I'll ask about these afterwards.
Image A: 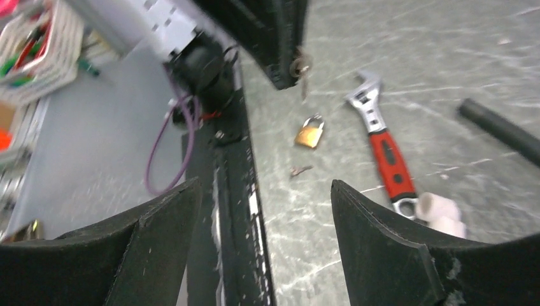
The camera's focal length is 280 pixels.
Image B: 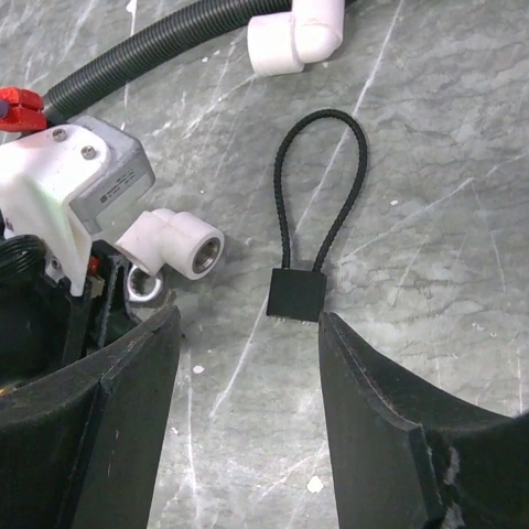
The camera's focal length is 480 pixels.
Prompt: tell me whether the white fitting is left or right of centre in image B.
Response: left

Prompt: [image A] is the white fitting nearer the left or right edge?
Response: right

